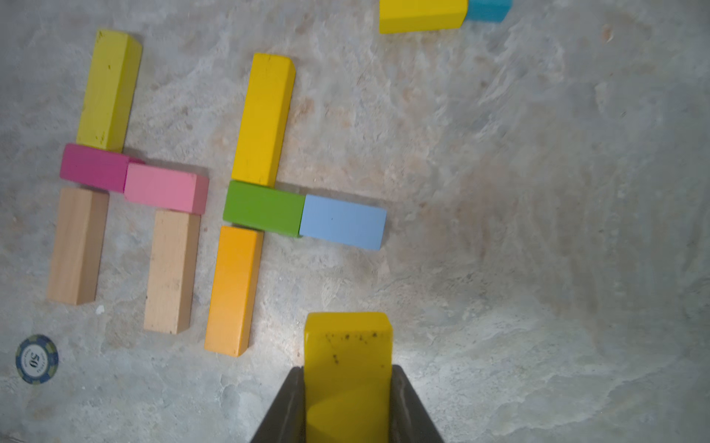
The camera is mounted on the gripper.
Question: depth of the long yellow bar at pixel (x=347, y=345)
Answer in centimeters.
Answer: about 8.0 centimeters

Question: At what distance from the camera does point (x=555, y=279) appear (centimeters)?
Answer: about 18.1 centimeters

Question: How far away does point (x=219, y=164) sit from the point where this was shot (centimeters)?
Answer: about 21.1 centimeters

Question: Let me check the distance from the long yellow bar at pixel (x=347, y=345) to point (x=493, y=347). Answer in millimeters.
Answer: about 159 millimeters

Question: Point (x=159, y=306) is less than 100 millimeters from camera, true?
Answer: no

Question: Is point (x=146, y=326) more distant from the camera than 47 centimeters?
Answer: no

